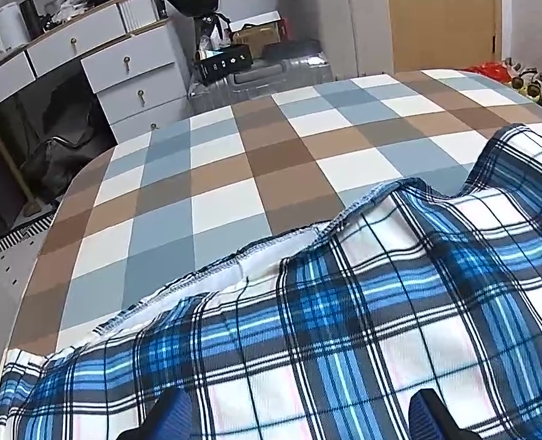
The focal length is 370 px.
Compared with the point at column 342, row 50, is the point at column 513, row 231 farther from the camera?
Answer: no
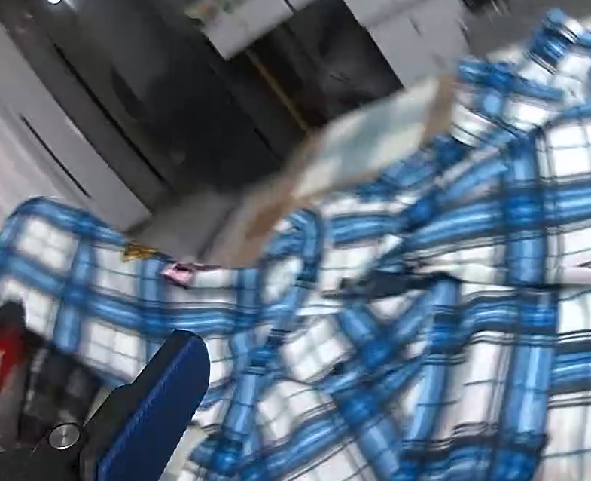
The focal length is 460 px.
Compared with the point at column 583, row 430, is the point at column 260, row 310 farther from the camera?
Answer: yes
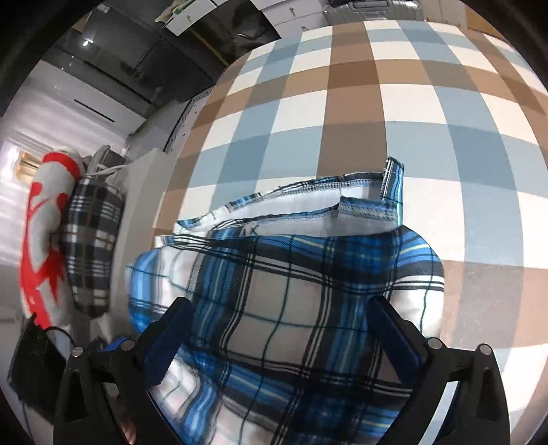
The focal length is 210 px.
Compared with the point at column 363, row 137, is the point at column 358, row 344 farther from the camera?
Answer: no
